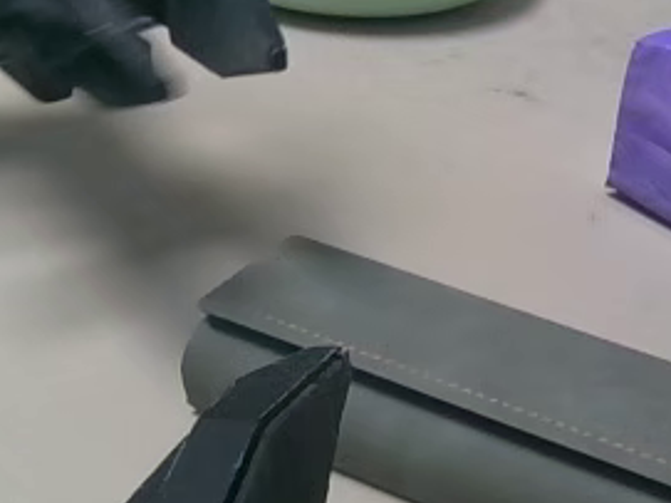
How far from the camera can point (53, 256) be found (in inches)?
12.98

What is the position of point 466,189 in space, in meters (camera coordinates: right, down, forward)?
(0.050, -0.023, 0.372)

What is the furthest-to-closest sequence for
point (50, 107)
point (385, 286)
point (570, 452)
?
point (50, 107) → point (385, 286) → point (570, 452)

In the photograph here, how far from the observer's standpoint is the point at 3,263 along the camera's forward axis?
326mm

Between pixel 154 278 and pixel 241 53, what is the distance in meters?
0.103

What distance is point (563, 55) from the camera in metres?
0.489

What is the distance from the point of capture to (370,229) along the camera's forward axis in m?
0.348

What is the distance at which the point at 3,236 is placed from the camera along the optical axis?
0.339 metres

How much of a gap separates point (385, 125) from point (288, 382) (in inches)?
12.34

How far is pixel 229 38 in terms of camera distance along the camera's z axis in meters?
0.243

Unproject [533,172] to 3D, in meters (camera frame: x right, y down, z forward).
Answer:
(0.079, -0.031, 0.385)

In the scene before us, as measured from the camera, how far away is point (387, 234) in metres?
0.345

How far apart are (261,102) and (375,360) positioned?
21.2 cm

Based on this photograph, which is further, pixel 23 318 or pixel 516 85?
pixel 516 85

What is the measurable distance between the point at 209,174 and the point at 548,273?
0.133m

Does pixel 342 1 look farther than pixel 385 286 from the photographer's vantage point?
Yes

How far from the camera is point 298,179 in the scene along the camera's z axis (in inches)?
14.77

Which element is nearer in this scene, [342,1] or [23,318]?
[23,318]

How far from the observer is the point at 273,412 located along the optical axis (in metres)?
0.105

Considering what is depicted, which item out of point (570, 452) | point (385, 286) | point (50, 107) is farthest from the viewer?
point (50, 107)

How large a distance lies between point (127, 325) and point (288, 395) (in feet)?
0.656

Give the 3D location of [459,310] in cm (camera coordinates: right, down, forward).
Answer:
(3.3, 1.6, 26.0)

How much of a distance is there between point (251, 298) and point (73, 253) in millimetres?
91
